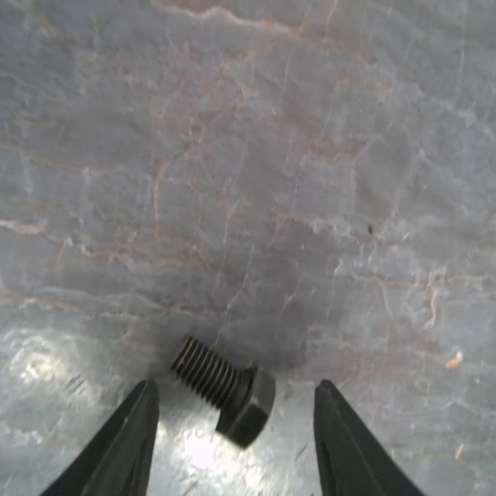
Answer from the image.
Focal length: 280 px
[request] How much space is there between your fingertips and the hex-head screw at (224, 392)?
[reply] 0.9 cm
